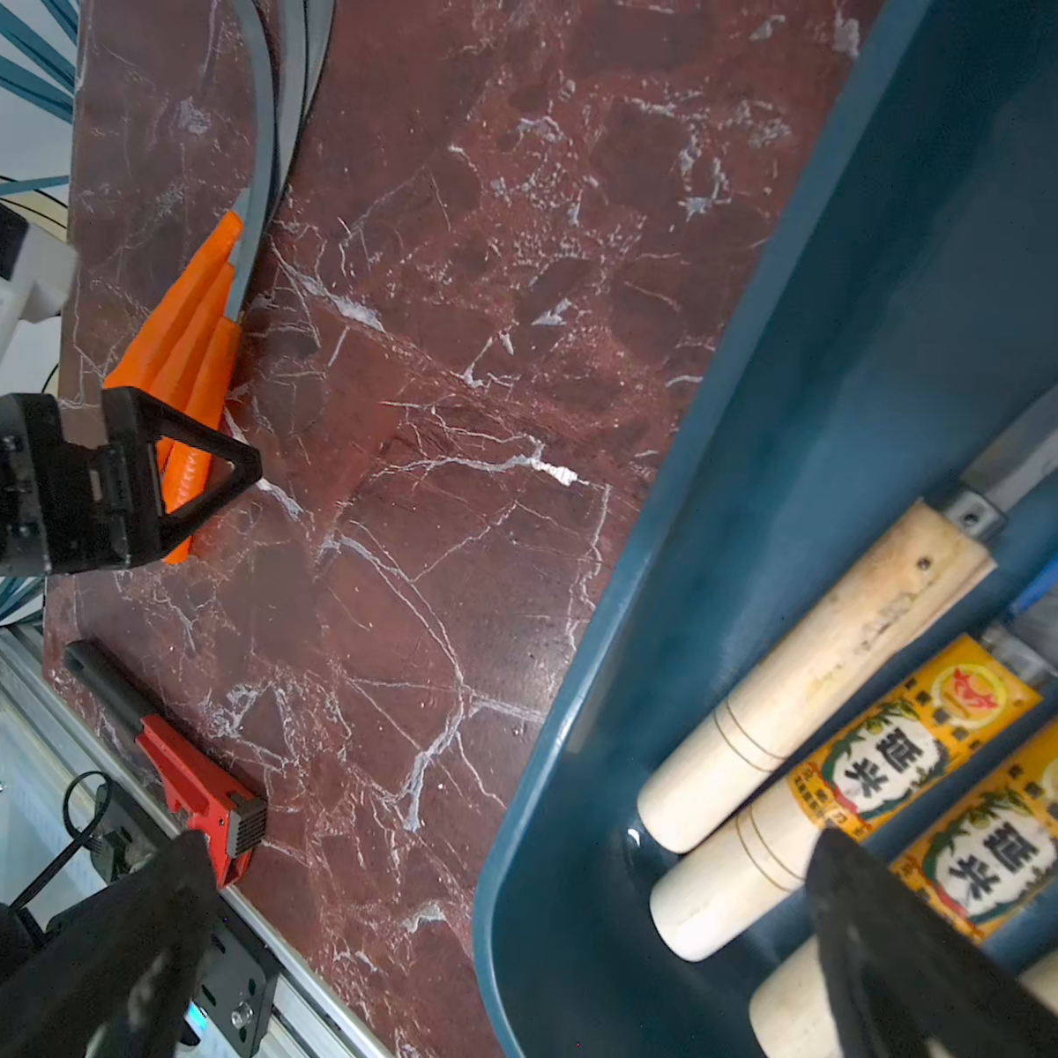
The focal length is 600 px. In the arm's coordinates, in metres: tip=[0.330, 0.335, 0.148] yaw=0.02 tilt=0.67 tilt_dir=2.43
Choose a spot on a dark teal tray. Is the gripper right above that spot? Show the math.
Dark teal tray: at (1010, 200)
Going straight down, the gripper lands at: (692, 672)
Gap right in the picture ~ 0.080 m
Gap up in the picture ~ 0.126 m
Picture right, in the arm's axes = (cos(yaw), sin(yaw)) = (cos(0.02), sin(0.02)) = (1.000, 0.020)
Picture up, in the arm's axes = (-sin(yaw), cos(yaw)) = (-0.020, 1.000)
Move = gap right * picture right + gap up * picture up = 0.080 * (1.000, 0.020) + 0.126 * (-0.020, 1.000) = (0.077, 0.128) m
Goal = tip + move = (0.330, 0.335) + (0.077, 0.128) = (0.407, 0.463) m
Length of the move = sqrt(0.077**2 + 0.128**2) = 0.149 m
Lined up (within 0.02 m)? 0.149 >= 0.02, so no
